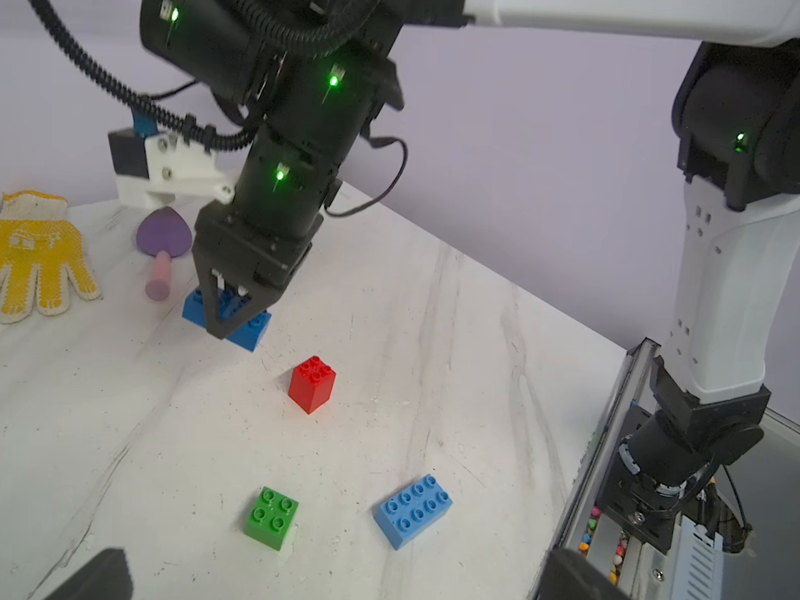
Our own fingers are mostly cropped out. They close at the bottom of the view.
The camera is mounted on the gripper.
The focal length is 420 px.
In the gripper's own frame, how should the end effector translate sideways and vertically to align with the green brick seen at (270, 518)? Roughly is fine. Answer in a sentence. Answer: To line the gripper up with the green brick seen at (270, 518) in its own frame, it should move 6 centimetres left and 18 centimetres down.
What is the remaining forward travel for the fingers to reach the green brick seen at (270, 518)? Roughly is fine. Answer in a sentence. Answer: The axial distance from the jaws to the green brick seen at (270, 518) is 17 centimetres.
